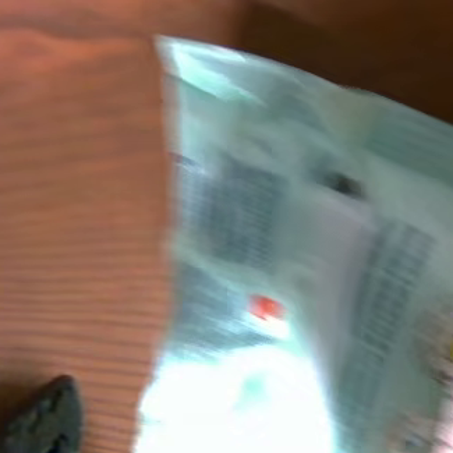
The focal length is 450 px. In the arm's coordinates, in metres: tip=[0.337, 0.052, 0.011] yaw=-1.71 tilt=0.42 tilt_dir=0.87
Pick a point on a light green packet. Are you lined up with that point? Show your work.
Light green packet: at (413, 229)
Spot straight below the gripper: (286, 386)
Gap right in the picture ≈ 0.026 m
Gap up in the picture ≈ 0.040 m
Picture right, in the arm's axes = (cos(yaw), sin(yaw)) = (cos(-1.71), sin(-1.71)) = (-0.139, -0.990)
Picture up, in the arm's axes = (-sin(yaw), cos(yaw)) = (0.990, -0.139)
Move = gap right * picture right + gap up * picture up = 0.026 * (-0.139, -0.990) + 0.040 * (0.990, -0.139) = (0.036, -0.031) m
New position = tip + move = (0.337, 0.052) + (0.036, -0.031) = (0.373, 0.021) m
Distance to move = sqrt(0.036^2 + (-0.031)^2) = 0.048 m
Lined up (within 0.02 m)? 0.048 >= 0.02, so no
